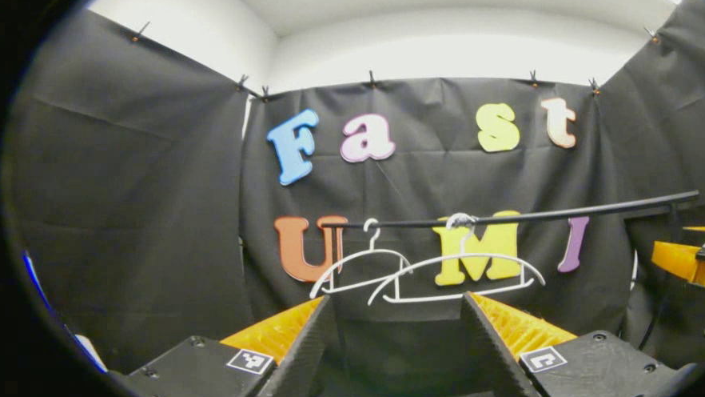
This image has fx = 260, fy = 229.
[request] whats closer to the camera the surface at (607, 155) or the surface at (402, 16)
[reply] Pretty sure it's the surface at (607, 155).
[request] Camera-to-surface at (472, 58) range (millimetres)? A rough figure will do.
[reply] 1427 millimeters, roughly.
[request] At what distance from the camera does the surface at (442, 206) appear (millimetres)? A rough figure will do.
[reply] Approximately 892 millimeters.
